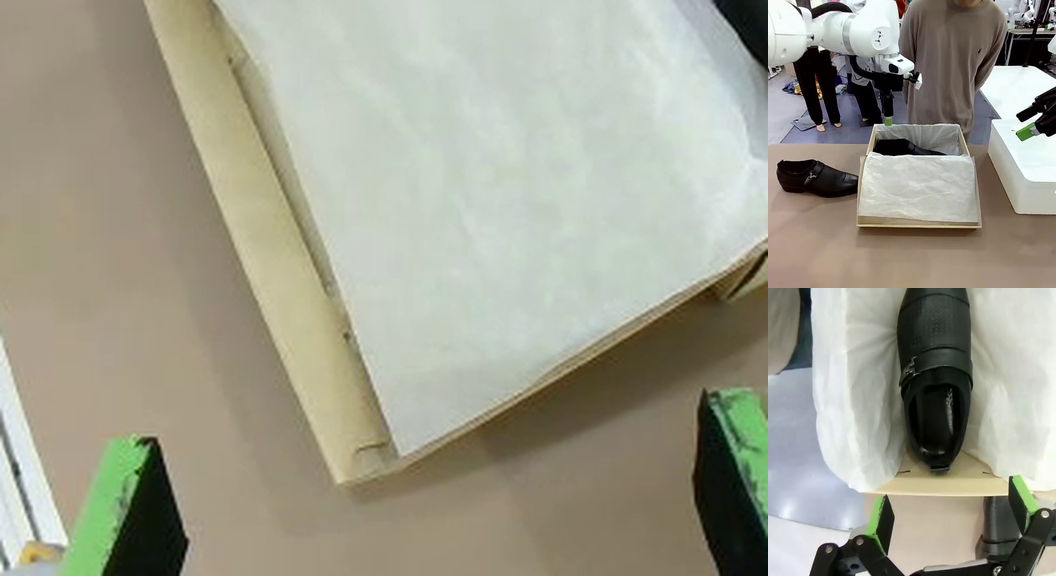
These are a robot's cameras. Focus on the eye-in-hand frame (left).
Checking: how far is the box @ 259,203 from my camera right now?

0.488 metres or so.

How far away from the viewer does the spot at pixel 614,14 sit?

About 0.394 metres from the camera.

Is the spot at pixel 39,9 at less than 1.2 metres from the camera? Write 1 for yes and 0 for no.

1

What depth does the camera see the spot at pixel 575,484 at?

The spot at pixel 575,484 sits about 0.457 metres away.

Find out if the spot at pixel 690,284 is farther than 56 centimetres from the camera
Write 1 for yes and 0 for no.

0

